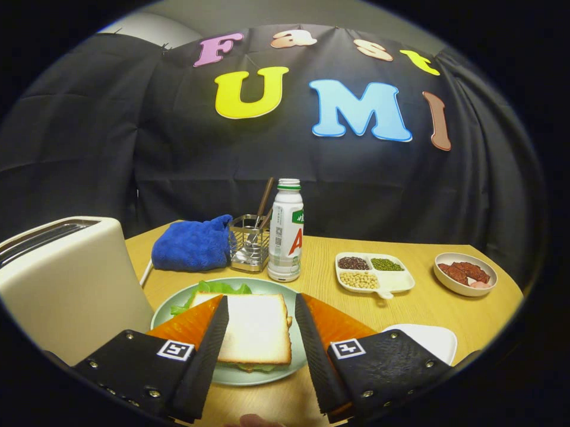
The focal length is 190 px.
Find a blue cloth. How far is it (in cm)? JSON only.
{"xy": [193, 243], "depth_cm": 35.5}
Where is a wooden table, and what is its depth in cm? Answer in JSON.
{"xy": [414, 308], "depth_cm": 20.0}
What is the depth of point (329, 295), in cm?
27.1
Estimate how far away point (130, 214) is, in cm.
78.7
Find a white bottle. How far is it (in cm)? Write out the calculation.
Pixel: (286, 234)
Endpoints: (270, 229), (303, 231)
Apparent size = √((303 - 270)² + (231 - 229)²) = 33 px
True size ≈ 5.1 cm
Depth = focal length × true size / apparent size = 190 × 5.1 / 33 = 29.4 cm
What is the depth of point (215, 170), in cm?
64.2
